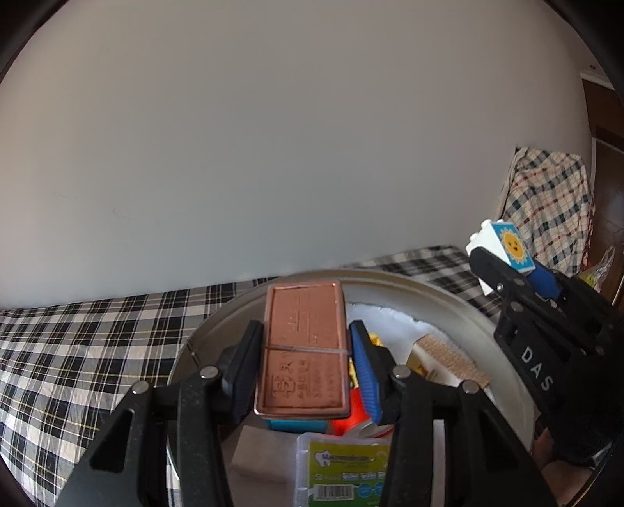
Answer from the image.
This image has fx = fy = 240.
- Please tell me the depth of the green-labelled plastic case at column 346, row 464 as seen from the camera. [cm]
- About 9.3 cm
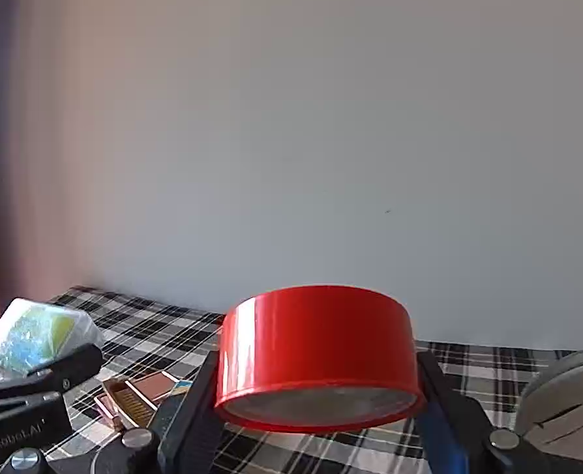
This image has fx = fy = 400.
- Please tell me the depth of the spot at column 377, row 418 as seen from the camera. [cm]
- About 10.7 cm
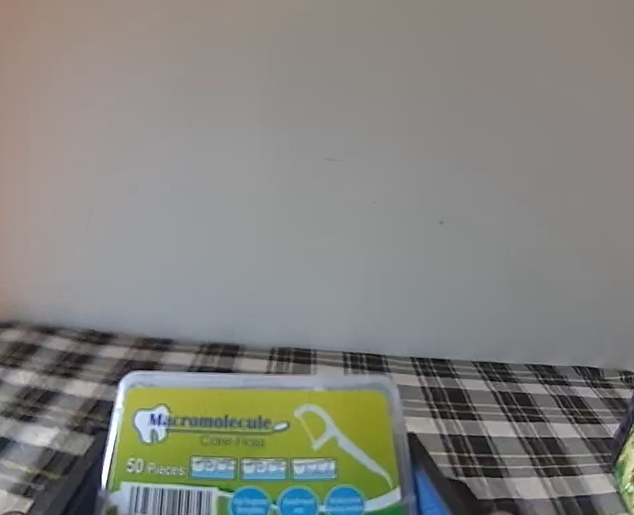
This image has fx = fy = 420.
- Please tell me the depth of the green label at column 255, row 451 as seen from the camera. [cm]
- About 8.5 cm
